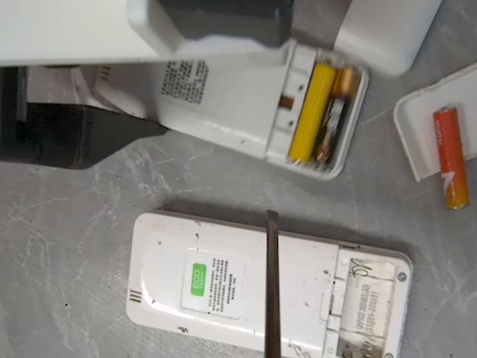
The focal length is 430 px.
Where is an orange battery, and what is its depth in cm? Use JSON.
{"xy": [447, 116], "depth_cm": 19.1}
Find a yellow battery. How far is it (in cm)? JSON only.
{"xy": [325, 75], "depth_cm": 19.9}
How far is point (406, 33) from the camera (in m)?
0.190
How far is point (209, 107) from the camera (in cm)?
20.5
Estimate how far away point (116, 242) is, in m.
0.235
